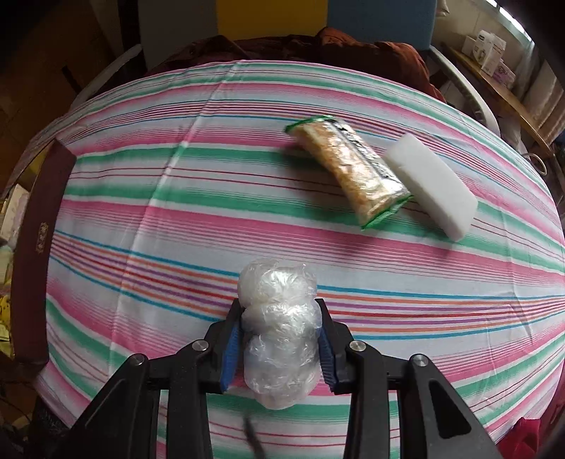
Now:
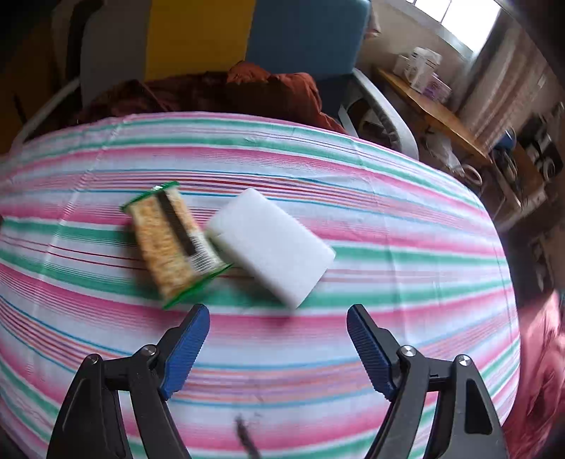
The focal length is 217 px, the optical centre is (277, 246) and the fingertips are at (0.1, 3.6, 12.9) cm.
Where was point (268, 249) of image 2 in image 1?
[439, 186]
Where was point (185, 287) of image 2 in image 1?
[382, 208]
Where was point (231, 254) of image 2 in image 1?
[411, 186]
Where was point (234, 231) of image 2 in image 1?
[411, 165]
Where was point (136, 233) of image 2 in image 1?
[316, 152]
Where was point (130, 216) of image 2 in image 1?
[295, 137]
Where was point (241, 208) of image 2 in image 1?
[410, 147]
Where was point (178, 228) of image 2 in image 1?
[362, 153]
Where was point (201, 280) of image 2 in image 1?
[392, 204]
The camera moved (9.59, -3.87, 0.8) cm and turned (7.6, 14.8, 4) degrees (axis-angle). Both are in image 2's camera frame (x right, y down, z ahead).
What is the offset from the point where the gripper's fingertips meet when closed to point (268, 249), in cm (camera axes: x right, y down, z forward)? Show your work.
Same point in image 1: (439, 186)
Lens distortion: too large to triangulate
Estimated depth ≈ 16.3 cm
Right of the camera = (x − centre x) × depth / focal length = (268 − 277) × 16.3 / 217 = -0.7 cm
Down from the camera = (y − centre y) × depth / focal length = (249 − 246) × 16.3 / 217 = 0.2 cm
From the fingertips = (right, down, depth) − fingertips = (-0.7, 0.2, 16.3) − (0.1, 3.6, 12.9) = (-0.8, -3.4, 3.4) cm
Between the fingers? no
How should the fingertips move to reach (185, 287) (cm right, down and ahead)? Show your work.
Same point in image 1: (382, 208)
Lens distortion: too large to triangulate
Estimated depth ≈ 13.7 cm
Right of the camera ≈ -6.3 cm
Down from the camera ≈ 2.8 cm
From the fingertips = (right, down, depth) − fingertips = (-6.3, 2.8, 13.7) − (0.1, 3.6, 12.9) = (-6.4, -0.8, 0.8) cm
Between the fingers? no
